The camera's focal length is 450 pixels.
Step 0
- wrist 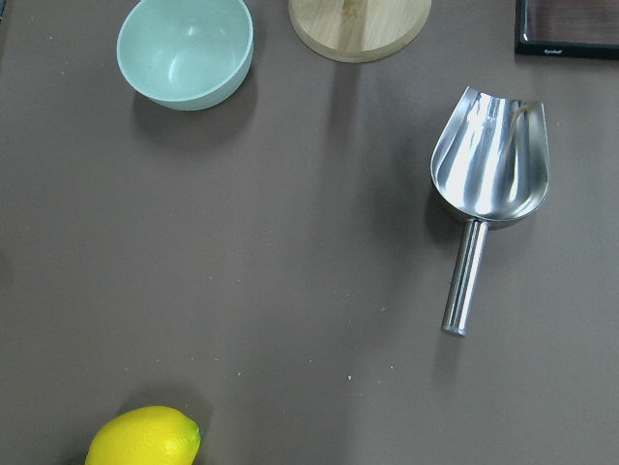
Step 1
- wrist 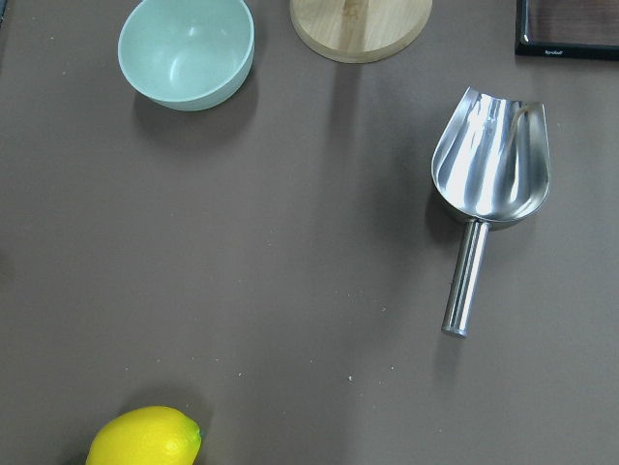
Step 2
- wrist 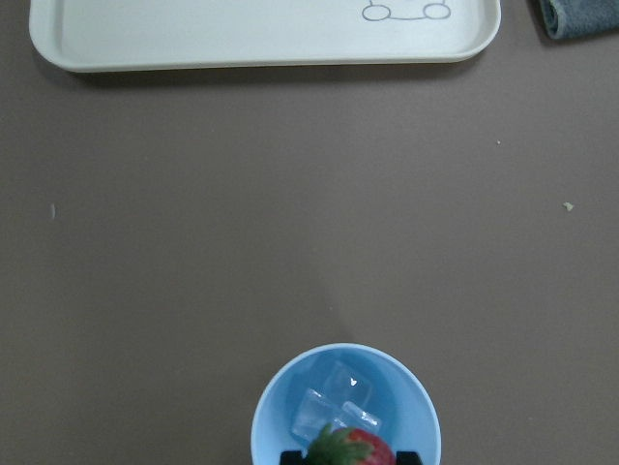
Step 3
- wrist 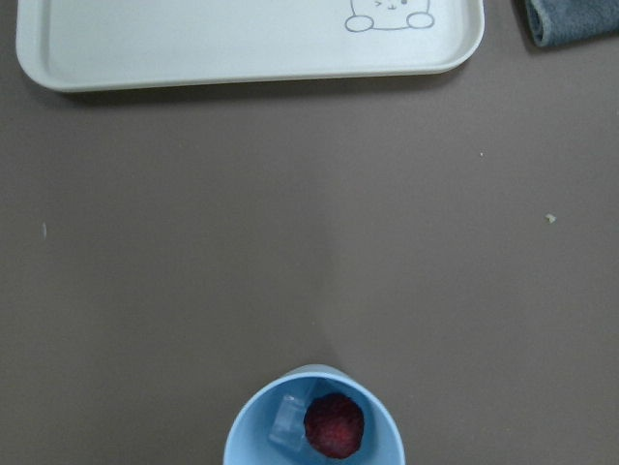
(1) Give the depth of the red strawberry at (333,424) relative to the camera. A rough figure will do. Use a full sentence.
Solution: By my estimate, the red strawberry at (333,424) is 241 mm from the camera.
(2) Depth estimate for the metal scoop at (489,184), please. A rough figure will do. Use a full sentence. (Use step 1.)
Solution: Relative to the camera, the metal scoop at (489,184) sits at a depth of 390 mm.
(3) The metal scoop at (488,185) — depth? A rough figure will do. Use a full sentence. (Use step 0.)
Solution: Relative to the camera, the metal scoop at (488,185) sits at a depth of 389 mm.
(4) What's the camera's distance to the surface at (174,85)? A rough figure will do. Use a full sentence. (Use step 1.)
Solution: The camera is separated from the surface at (174,85) by 472 mm.
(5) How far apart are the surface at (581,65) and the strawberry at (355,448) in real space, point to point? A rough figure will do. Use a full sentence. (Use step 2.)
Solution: The distance from the surface at (581,65) to the strawberry at (355,448) is 288 mm.
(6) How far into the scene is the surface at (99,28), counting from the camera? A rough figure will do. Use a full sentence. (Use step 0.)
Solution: The surface at (99,28) has a depth from the camera of 511 mm.
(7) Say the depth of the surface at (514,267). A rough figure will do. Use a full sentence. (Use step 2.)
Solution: Measured from the camera, the surface at (514,267) is 275 mm away.
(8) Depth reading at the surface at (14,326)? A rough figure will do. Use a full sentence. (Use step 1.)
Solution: The camera's distance to the surface at (14,326) comes out to 433 mm.
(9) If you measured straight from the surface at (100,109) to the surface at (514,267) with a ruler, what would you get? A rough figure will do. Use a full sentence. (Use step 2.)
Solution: Measured in 3D, the distance from the surface at (100,109) to the surface at (514,267) is 281 mm.
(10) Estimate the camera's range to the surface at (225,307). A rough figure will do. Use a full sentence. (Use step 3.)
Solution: The distance from the camera to the surface at (225,307) is 279 mm.
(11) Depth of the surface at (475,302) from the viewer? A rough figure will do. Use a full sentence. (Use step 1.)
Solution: In camera coordinates, the surface at (475,302) has a depth of 391 mm.
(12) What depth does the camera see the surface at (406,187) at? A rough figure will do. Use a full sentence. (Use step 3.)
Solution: From the lens, the surface at (406,187) is about 287 mm away.
